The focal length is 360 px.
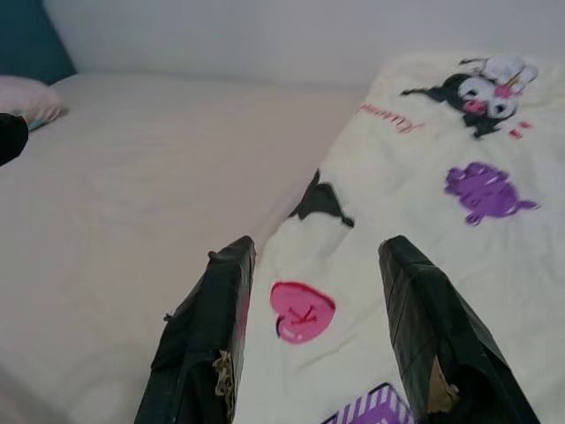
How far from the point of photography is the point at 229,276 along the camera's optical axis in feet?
0.256

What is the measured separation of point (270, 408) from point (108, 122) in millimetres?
883

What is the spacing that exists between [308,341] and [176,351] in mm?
308

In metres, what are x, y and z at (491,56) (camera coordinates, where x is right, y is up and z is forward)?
(0.418, 0.306, 0.717)

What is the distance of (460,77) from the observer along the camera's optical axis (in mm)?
710

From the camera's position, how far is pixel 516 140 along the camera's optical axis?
0.582m

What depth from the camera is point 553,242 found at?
0.411 meters

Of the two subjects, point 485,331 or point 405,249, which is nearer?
point 485,331

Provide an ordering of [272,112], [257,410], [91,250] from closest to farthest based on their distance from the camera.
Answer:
[257,410] → [91,250] → [272,112]

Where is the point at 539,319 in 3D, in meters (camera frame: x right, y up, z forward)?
(0.249, -0.106, 0.346)

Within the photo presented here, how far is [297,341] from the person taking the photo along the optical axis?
35.1cm

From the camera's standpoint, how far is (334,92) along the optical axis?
895mm

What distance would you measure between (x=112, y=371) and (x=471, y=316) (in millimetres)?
461

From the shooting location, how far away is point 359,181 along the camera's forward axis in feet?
1.729

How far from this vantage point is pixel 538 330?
0.338 m

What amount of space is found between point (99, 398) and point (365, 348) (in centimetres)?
30.3

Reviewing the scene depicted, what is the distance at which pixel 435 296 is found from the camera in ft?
0.240

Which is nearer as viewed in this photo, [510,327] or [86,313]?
[510,327]

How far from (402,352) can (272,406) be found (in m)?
0.266

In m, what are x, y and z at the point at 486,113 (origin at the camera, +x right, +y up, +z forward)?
(0.371, 0.173, 0.650)

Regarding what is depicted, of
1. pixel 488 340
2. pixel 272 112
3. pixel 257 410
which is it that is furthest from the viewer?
pixel 272 112

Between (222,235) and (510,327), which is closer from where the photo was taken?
(510,327)

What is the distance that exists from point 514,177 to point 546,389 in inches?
11.47
